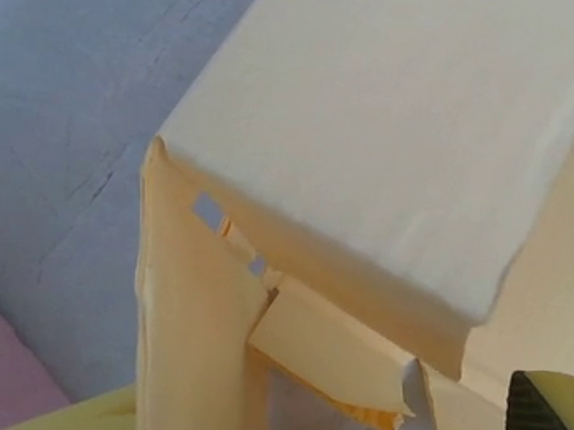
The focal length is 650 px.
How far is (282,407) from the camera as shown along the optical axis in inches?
6.36

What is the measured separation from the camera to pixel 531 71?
0.065 m

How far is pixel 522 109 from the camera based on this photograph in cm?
6.4

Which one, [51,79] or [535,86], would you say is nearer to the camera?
[535,86]

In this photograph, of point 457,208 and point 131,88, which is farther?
point 131,88

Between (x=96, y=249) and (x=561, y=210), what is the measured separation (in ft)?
0.400

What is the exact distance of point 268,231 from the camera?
78 mm

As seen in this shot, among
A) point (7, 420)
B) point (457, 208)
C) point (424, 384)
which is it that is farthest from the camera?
point (424, 384)

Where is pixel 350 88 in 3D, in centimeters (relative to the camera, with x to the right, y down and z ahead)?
(0.7, -1.4, 6.9)

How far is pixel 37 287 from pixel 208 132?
0.363 feet

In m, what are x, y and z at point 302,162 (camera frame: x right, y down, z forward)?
(0.002, -0.006, 0.068)

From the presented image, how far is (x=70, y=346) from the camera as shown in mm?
163

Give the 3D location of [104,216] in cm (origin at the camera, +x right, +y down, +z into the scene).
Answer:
(-4.5, 0.0, 16.8)

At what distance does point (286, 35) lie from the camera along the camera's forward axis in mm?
72

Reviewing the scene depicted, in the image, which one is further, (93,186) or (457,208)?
(93,186)

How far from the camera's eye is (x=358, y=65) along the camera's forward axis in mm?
69

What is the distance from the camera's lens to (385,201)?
65mm

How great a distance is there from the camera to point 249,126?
0.229ft

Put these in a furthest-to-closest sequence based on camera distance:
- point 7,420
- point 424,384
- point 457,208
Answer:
point 424,384 → point 7,420 → point 457,208

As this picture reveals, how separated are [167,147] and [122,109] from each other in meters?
0.108

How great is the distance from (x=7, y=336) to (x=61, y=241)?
0.084 ft

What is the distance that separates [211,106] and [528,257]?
123 mm
